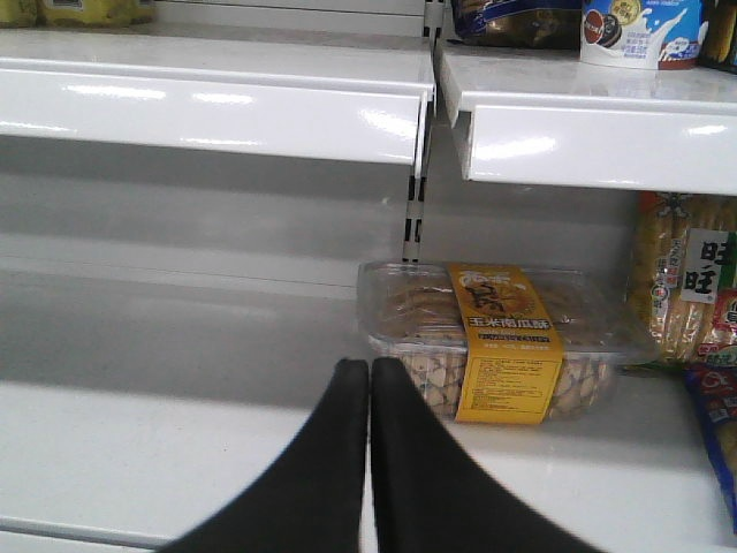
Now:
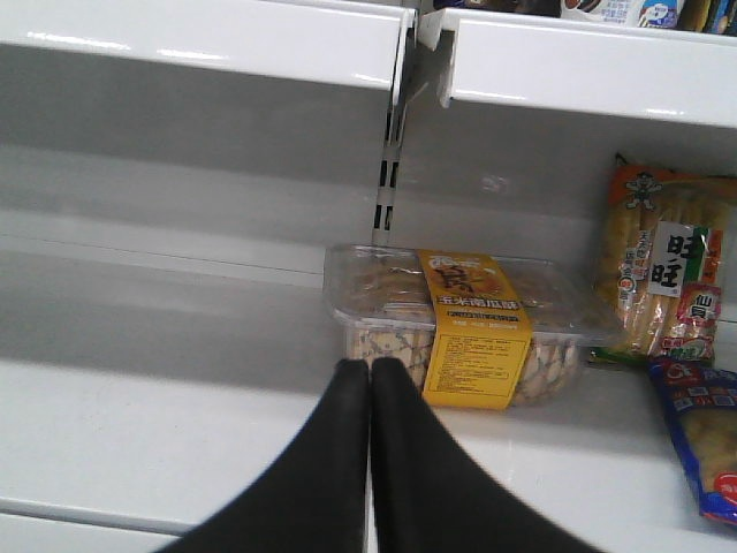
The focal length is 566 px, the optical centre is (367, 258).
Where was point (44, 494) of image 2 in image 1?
[109, 521]
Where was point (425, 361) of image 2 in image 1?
[459, 380]
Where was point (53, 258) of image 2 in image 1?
[101, 280]
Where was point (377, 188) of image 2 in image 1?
[406, 202]
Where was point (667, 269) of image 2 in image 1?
[701, 275]
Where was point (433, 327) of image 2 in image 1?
[465, 350]
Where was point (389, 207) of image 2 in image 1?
[419, 221]
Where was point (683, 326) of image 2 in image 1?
[719, 332]
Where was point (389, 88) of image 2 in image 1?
[412, 162]
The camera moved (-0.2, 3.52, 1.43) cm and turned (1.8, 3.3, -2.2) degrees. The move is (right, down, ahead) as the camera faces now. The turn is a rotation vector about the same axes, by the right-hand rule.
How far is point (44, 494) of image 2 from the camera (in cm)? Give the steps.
Same point in image 1: (109, 521)
Lens distortion: small
Without the rotation = (109, 521) rotated by (-1.8, -3.3, 2.2) degrees = (53, 540)
Shift in y = 540 - 494 = 46 px
Pixels from centre = 540 - 258 = 282 px
Depth = (focal length * move down - pixels from centre * move ahead) / shift = (566 * 3.52 - 282 * 1.43) / 46 = (1992.32 - 403.26) / 46 = 1589.06 / 46 = 34.5 cm
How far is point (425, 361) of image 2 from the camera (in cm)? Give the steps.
Same point in image 1: (459, 380)
Lens distortion: small
Without the rotation = (459, 380) rotated by (-1.8, -3.3, 2.2) degrees = (421, 401)
Shift in y = 401 - 361 = 40 px
Pixels from centre = 401 - 258 = 143 px
Depth = (focal length * move down - pixels from centre * move ahead) / shift = (566 * 3.52 - 143 * 1.43) / 40 = (1992.32 - 204.49) / 40 = 1787.83 / 40 = 44.7 cm
